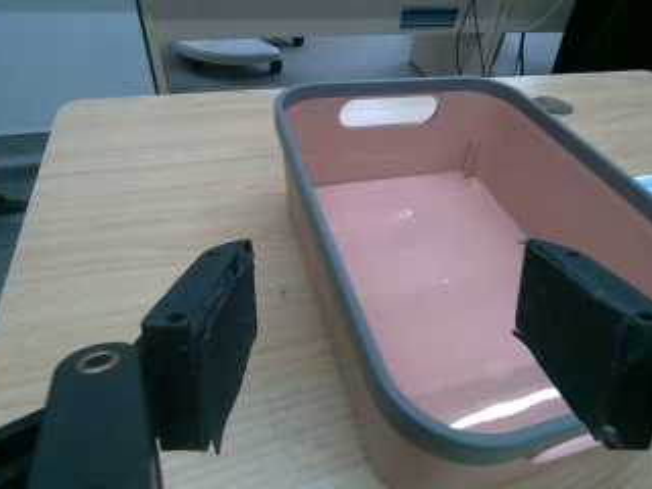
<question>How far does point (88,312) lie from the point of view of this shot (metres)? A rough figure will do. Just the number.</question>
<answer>0.27</answer>
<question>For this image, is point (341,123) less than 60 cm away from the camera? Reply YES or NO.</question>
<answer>YES.</answer>
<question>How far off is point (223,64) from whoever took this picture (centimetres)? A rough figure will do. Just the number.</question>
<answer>179</answer>
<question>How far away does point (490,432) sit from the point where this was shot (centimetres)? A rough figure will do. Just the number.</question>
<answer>23</answer>
